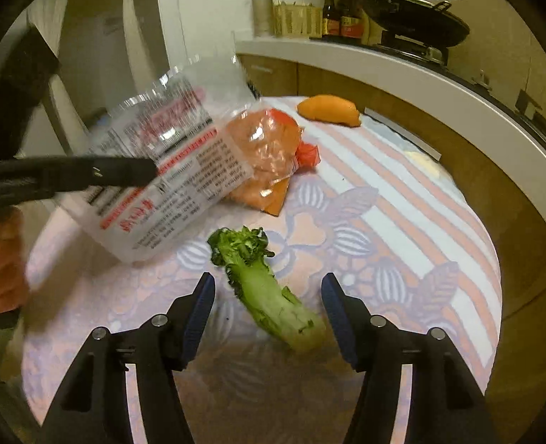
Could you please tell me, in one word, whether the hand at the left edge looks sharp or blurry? Blurry
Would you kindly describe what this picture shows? Black gripper fingers reach over a table with a patterned cloth, on which there are a green vegetable-like item, crumpled packaging and an orange object, with a hand at the left edge.
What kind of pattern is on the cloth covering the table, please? Stripes and leaves or flowers
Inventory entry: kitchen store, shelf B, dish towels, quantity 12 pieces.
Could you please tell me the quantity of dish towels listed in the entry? 12 pieces
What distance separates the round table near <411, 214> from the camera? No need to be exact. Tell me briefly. Looking through the camera, the round table near <411, 214> is about 16 cm away.
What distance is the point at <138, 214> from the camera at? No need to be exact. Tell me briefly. The distance from the camera to the point at <138, 214> is 13 cm.
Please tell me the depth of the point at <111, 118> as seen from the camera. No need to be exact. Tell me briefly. From the viewpoint of this photo, the point at <111, 118> is 10 cm away.
